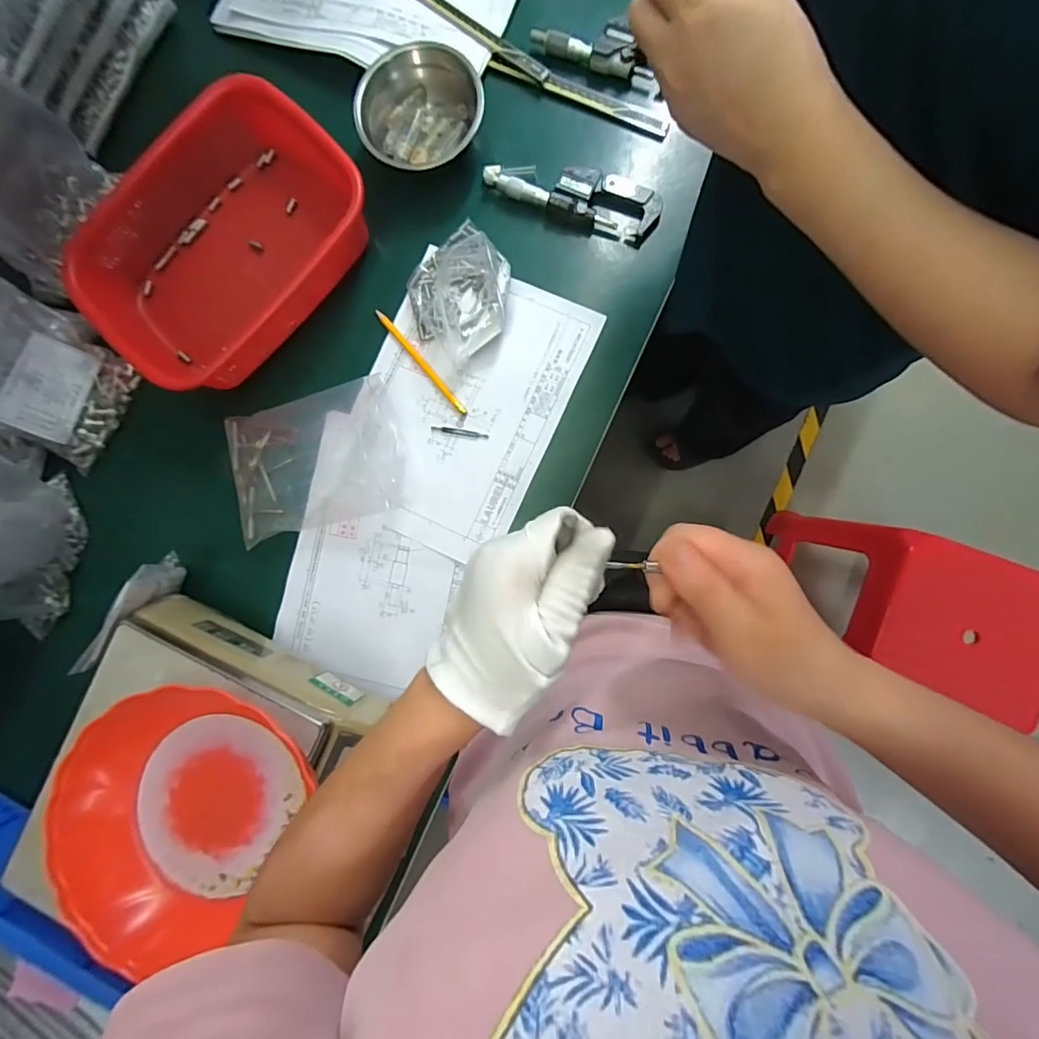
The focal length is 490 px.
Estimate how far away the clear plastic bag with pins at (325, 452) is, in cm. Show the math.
Edge pixels: (234, 484), (400, 437)
Physical size across the line of sight ≈ 18.7 cm
Size in the image = √((400 − 234)² + (484 − 437)²) = 173 px
Distance from the camera = focal length × physical size ÷ size in the image = 490 × 18.7 ÷ 173 = 53.0 cm
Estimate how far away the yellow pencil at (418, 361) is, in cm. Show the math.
Edge pixels: (376, 310), (466, 415)
Physical size across the line of sight ≈ 15.0 cm
Size in the image = √((466 − 376)² + (415 − 310)²) = 138 px
Distance from the camera = focal length × physical size ÷ size in the image = 490 × 15.0 ÷ 138 = 53.3 cm
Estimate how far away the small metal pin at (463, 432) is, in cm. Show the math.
Edge pixels: (431, 426), (488, 438)
Physical size across the line of sight ≈ 6.3 cm
Size in the image = √((488 − 431)² + (438 − 426)²) = 58 px
Distance from the camera = focal length × physical size ÷ size in the image = 490 × 6.3 ÷ 58 = 53.2 cm
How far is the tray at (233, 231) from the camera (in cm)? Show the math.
Edge pixels: (110, 346), (326, 132)
Physical size across the line of sight ≈ 32.3 cm
Size in the image = √((326 − 110)² + (346 − 132)²) = 304 px
Distance from the camera = focal length × physical size ÷ size in the image = 490 × 32.3 ÷ 304 = 52.1 cm
